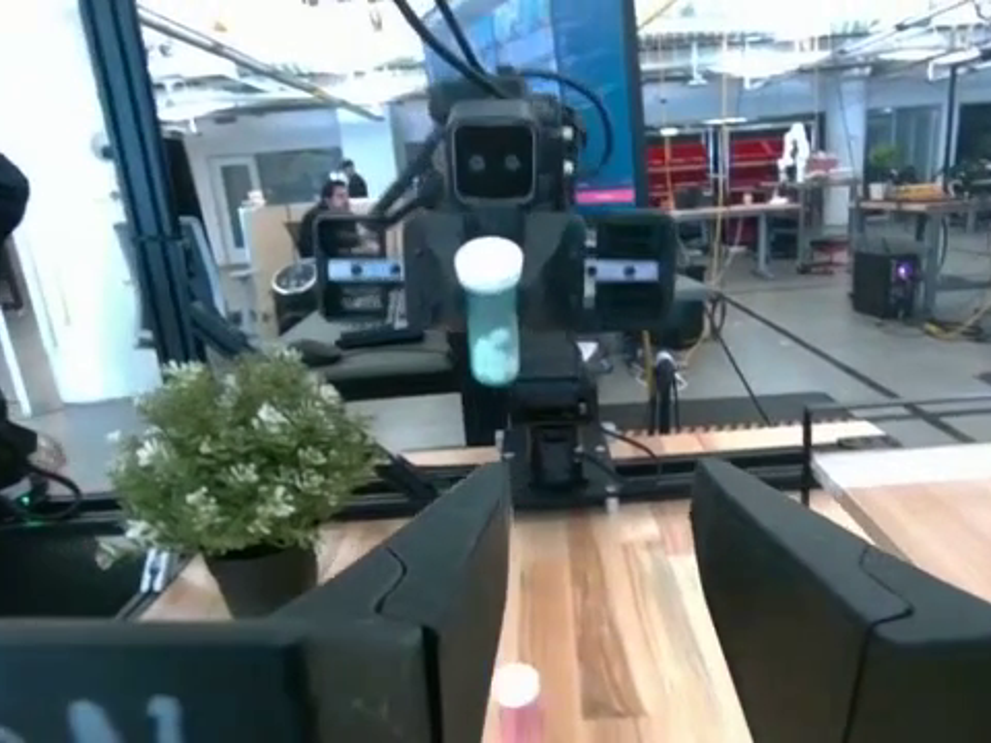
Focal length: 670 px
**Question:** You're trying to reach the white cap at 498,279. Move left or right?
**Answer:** left

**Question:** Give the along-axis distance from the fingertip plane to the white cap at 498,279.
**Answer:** about 17.5 centimetres

